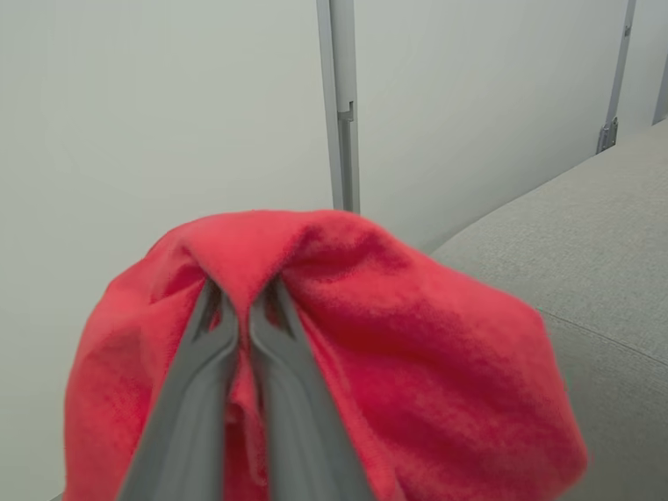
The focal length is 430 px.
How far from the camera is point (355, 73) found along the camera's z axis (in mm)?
735

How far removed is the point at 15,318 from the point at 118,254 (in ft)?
0.489

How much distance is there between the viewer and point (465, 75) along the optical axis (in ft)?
3.075

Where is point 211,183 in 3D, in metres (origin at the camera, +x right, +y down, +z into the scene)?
(-0.178, -0.098, 0.603)

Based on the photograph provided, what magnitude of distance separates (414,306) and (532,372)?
0.030 meters

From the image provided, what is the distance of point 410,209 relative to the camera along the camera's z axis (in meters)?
0.962

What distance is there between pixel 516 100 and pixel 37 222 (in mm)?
1061

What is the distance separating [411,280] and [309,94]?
24.74 inches

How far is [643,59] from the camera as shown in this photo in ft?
4.722

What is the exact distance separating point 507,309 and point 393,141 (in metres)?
0.779

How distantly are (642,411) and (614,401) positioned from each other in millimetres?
23

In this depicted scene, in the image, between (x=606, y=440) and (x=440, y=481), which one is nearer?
(x=440, y=481)

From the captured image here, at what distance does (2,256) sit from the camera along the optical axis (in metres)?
0.439

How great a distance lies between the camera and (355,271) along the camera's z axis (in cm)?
10.4

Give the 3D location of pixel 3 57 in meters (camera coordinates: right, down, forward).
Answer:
(-0.341, -0.203, 0.385)

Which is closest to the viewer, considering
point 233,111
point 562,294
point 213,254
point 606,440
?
point 213,254

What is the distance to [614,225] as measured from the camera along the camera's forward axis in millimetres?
585

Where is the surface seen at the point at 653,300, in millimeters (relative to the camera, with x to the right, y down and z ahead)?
(305, 48, 468)

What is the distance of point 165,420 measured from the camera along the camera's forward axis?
0.060 meters

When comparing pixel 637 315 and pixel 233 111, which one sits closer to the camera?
pixel 637 315

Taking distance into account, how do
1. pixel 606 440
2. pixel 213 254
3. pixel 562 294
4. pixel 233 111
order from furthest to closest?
pixel 233 111, pixel 562 294, pixel 606 440, pixel 213 254

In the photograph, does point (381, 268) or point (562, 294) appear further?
point (562, 294)

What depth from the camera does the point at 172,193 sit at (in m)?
0.565
